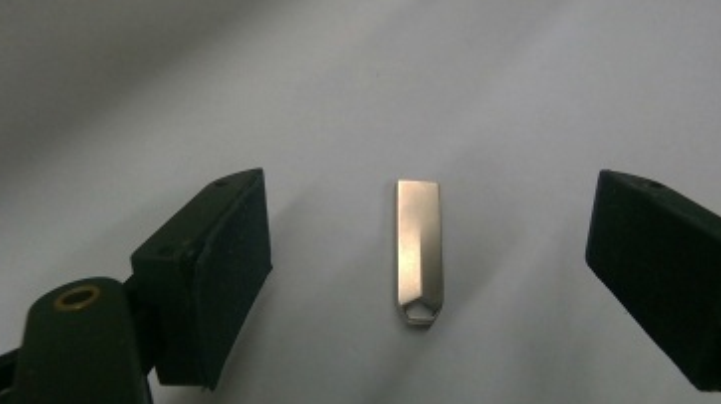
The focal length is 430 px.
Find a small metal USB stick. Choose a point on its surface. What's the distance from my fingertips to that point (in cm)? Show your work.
Where the fingertips would meet: at (423, 197), depth ≈ 11.2 cm
Small metal USB stick: at (419, 251), depth ≈ 11.7 cm
Forward = object depth − fingertip depth = 11.7 − 11.2 = 0.5 cm
Right of the fingertips ≈ -0.1 cm
Down from the fingertips ≈ 1.5 cm
Distance = √(forward² + right² + down²) = √(0.5² + (-0.1)² + 1.5²) = 1.6 cm
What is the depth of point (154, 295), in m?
0.063
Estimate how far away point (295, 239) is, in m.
0.116
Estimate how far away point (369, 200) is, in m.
0.123
